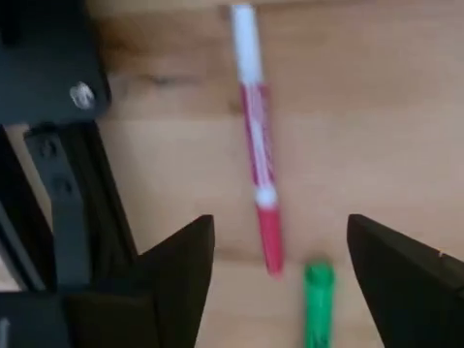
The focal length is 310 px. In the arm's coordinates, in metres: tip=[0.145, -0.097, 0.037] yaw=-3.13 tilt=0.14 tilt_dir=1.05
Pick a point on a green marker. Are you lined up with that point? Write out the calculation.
Green marker: at (318, 271)
Going straight down, the gripper lands at: (283, 163)
Error right in the image ~ 0.022 m
Error up in the image ~ -0.066 m
Image right, in the arm's axes = (cos(yaw), sin(yaw)) = (cos(-3.13), sin(-3.13)) = (-1.000, -0.012)
Image up, in the arm's axes = (-sin(yaw), cos(yaw)) = (0.012, -1.000)
Move = error right * image right + error up * image up = 0.022 * (-1.000, -0.012) + (-0.066) * (0.012, -1.000) = (-0.023, 0.066) m
Target = tip + move = (0.145, -0.097) + (-0.023, 0.066) = (0.122, -0.031) m
Distance to move = sqrt((-0.023)**2 + 0.066**2) = 0.070 m
Lined up (within 0.02 m)? 0.070 >= 0.02, so no
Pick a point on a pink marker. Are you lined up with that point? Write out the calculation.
Pink marker: at (254, 131)
Going straight down, the gripper lands at: (283, 163)
Error right in the image ~ -0.015 m
Error up in the image ~ 0.018 m
Image right, in the arm's axes = (cos(yaw), sin(yaw)) = (cos(-3.13), sin(-3.13)) = (-1.000, -0.012)
Image up, in the arm's axes = (-sin(yaw), cos(yaw)) = (0.012, -1.000)
Move = error right * image right + error up * image up = -0.015 * (-1.000, -0.012) + 0.018 * (0.012, -1.000) = (0.015, -0.018) m
Target = tip + move = (0.145, -0.097) + (0.015, -0.018) = (0.160, -0.115) m
Distance to move = sqrt(0.015**2 + (-0.018)**2) = 0.023 m
Lined up (within 0.02 m)? 0.023 >= 0.02, so no
